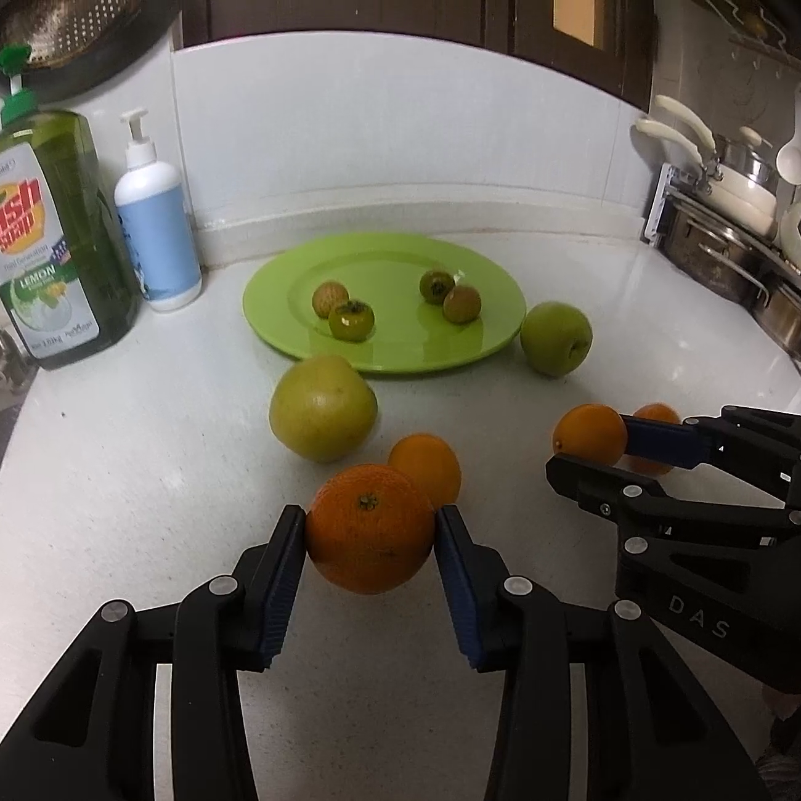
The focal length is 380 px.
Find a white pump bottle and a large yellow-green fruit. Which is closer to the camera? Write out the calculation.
White pump bottle: at (156, 241), depth ≈ 24.7 cm
Large yellow-green fruit: at (322, 407), depth ≈ 16.2 cm
Depths: 16.2 < 24.7
Closer: large yellow-green fruit
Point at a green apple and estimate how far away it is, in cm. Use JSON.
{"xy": [556, 337], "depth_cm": 21.0}
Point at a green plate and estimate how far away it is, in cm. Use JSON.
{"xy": [491, 333], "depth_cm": 24.0}
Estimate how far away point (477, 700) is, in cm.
11.2
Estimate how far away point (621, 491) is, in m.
0.107
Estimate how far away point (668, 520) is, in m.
0.082
